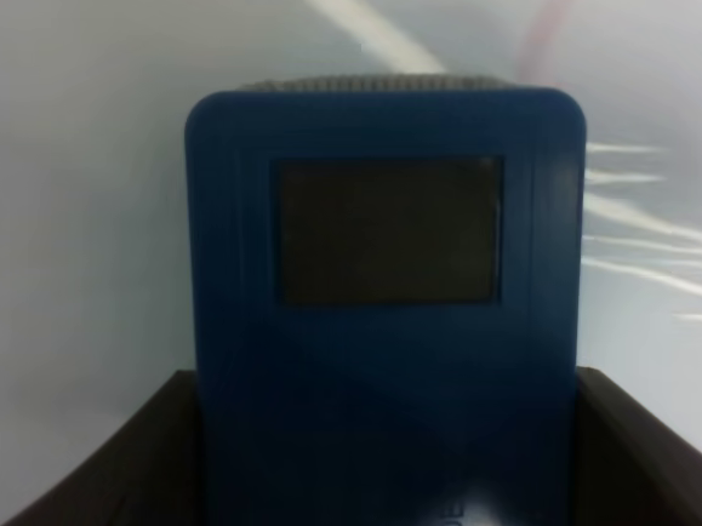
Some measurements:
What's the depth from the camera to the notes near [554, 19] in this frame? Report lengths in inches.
Depth: 5.0in.
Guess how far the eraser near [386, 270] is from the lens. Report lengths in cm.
10.6cm or so.
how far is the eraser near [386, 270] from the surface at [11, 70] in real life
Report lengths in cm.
They're about 7.4cm apart.
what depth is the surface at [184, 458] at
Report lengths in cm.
That's 10.9cm.
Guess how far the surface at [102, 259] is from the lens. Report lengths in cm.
That's 13.2cm.
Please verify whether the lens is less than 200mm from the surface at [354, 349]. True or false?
True
